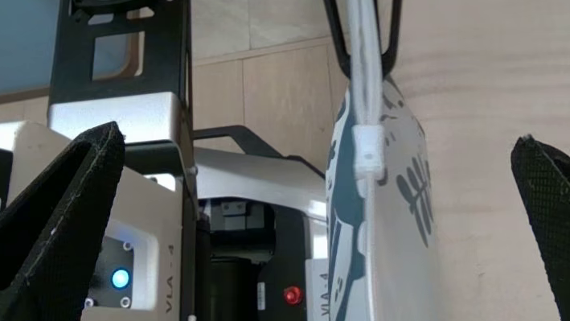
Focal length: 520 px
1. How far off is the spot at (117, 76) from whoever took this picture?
588 millimetres.
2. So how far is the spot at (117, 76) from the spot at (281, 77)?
744 millimetres.
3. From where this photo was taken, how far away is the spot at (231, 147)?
976 millimetres.
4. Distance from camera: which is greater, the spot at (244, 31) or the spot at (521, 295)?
The spot at (244, 31).
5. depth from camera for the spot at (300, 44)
1317 millimetres.
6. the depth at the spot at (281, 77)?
1300 millimetres.
